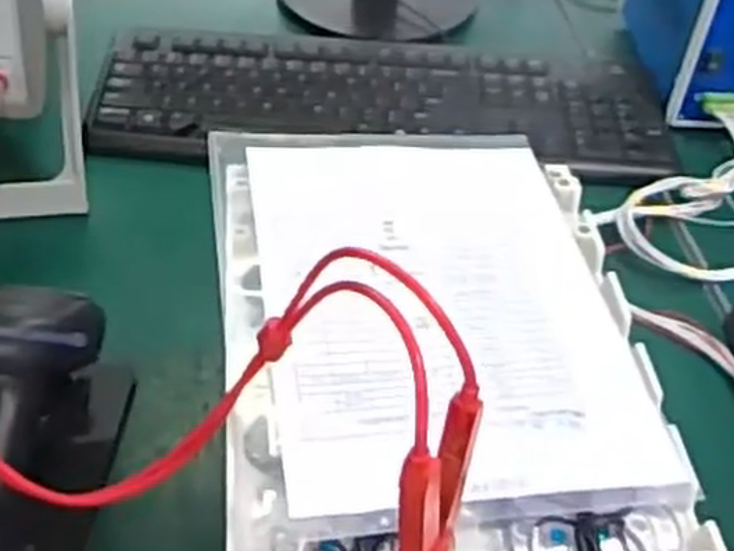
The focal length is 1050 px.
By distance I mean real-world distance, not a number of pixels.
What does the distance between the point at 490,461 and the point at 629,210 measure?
0.371 m

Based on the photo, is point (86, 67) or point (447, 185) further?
point (86, 67)

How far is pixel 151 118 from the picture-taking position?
75.6 cm

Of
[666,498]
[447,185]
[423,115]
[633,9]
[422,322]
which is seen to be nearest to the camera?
[666,498]

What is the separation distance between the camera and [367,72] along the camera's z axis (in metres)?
0.814

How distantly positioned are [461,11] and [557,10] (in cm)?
9.0

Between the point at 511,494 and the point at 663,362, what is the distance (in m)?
0.284

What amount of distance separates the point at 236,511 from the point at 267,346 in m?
0.058

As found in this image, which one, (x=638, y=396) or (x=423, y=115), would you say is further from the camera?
(x=423, y=115)

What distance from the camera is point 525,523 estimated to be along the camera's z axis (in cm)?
39.4

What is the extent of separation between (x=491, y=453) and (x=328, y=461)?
6.3 cm

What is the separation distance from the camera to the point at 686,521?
0.404m

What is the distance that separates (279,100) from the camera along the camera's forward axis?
785 mm

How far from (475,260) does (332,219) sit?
0.068 meters

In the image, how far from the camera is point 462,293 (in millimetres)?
467

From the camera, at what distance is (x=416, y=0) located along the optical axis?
94.9 cm

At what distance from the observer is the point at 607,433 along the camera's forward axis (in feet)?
1.363

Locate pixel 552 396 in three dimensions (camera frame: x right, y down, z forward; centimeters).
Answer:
(7.5, 4.8, 43.1)

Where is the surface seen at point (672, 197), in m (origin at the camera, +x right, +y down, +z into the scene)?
(0.218, -0.056, 0.756)

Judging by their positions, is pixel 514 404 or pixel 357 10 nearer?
pixel 514 404

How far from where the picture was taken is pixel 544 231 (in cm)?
49.9

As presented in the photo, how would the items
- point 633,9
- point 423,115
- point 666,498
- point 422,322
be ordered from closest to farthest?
point 666,498
point 422,322
point 423,115
point 633,9

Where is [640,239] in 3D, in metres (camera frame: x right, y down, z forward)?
(0.186, -0.025, 0.723)
